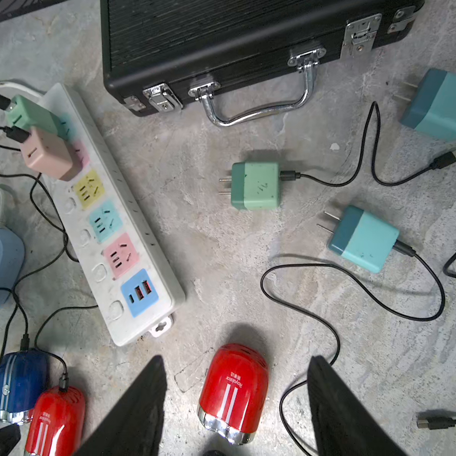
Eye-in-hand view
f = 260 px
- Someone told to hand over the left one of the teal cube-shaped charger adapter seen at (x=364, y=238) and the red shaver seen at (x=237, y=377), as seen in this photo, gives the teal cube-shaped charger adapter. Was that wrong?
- Yes
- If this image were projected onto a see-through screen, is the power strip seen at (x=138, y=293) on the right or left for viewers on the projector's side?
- Left
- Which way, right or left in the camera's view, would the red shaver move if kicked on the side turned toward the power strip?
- Right
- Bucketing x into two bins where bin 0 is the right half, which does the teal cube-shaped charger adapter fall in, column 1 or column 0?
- Column 0
